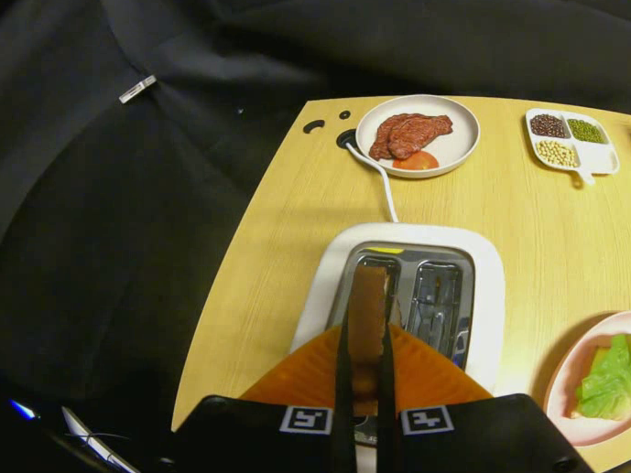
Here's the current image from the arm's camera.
Is the toaster at pixel x=483, y=282 set back farther from the camera than the wooden table at pixel x=583, y=236? Format: JSON
=> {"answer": false}
Find the distance between the pink plate at pixel x=573, y=365 and the camera. Measure in metres. Format: JSON
=> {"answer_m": 0.194}
Compare the depth of point x=584, y=294 and point x=497, y=300. Which is farther? Format: JSON
=> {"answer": "point x=584, y=294"}
Between the toaster at pixel x=483, y=282 and point x=492, y=259, how far is it in metres? Format: JSON
=> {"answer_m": 0.017}
